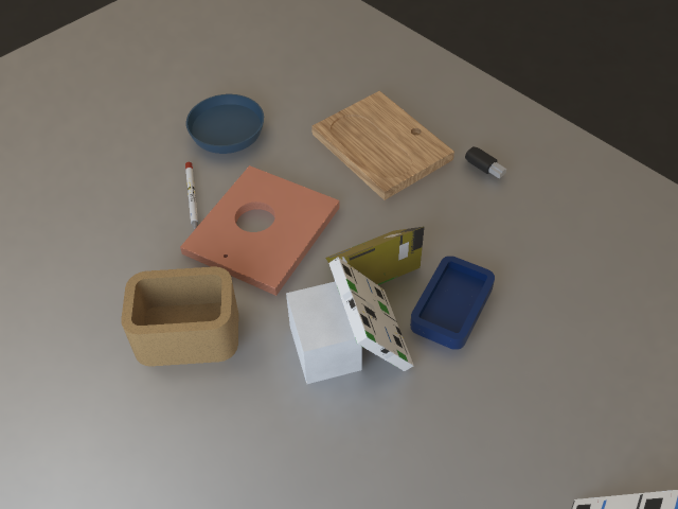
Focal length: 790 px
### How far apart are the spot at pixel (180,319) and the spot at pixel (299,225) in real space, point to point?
~6 inches

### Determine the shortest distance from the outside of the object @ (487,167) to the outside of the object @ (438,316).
~5 inches

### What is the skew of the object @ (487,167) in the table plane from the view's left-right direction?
~46°

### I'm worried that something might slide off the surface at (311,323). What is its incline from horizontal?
~0°

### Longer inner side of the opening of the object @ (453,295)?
~3 inches

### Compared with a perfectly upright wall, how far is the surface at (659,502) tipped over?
~34°

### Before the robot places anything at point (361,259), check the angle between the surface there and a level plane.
~89°

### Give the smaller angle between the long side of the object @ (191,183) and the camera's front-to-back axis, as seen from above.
~9°

